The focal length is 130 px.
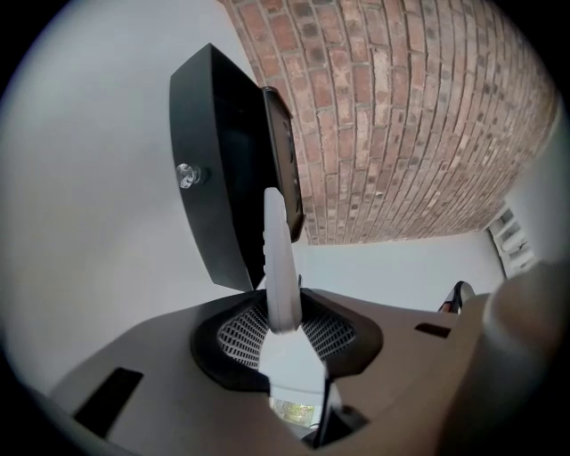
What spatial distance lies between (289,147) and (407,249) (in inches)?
44.33

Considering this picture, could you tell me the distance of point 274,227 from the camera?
112mm

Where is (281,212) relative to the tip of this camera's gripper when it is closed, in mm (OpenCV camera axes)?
(-10, -65, 11)

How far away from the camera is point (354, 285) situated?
80.7 cm

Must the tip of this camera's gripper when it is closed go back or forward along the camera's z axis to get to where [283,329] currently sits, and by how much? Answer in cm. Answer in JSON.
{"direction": "back", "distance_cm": 3.2}

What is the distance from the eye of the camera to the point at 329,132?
368 mm

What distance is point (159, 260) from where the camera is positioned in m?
0.089

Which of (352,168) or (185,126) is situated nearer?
(185,126)

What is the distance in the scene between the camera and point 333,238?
929 millimetres

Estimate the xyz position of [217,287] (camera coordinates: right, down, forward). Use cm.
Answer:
(-8.3, 7.7, 15.0)

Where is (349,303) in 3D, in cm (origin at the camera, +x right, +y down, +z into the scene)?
(3.9, 4.6, 6.8)

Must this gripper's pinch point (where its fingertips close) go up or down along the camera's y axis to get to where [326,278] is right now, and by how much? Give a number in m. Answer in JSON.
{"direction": "down", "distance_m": 0.316}

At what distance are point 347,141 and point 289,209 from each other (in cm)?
36.6

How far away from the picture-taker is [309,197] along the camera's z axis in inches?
24.68

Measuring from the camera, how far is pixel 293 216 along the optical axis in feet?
0.802

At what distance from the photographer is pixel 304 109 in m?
0.320

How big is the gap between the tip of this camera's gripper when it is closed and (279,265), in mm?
29

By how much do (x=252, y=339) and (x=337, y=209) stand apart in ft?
2.275

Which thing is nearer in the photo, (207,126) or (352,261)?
(207,126)

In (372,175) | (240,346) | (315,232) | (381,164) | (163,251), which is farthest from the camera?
(315,232)

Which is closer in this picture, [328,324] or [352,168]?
[328,324]

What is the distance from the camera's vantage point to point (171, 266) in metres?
0.098

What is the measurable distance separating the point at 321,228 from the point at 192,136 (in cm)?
82.6

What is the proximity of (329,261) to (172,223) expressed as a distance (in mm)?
988

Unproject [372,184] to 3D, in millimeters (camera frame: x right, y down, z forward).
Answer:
(384, -176, 508)

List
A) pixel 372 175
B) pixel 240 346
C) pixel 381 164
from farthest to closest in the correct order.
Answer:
pixel 372 175 → pixel 381 164 → pixel 240 346

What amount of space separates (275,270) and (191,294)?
0.098 meters
